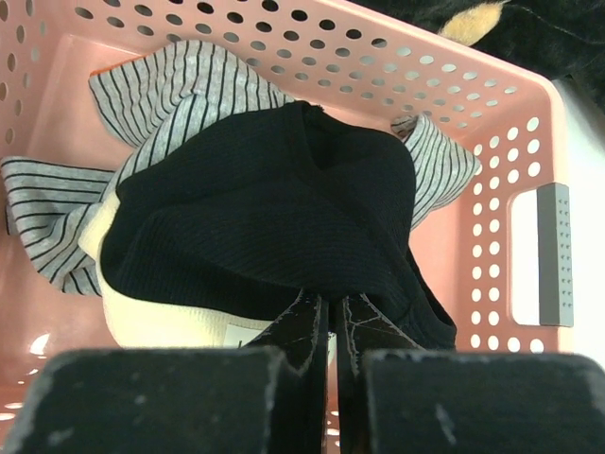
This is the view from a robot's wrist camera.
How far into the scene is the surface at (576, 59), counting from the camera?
28.2 cm
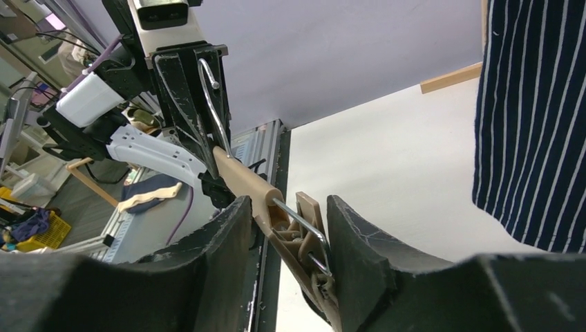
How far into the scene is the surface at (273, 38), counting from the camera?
70.2 cm
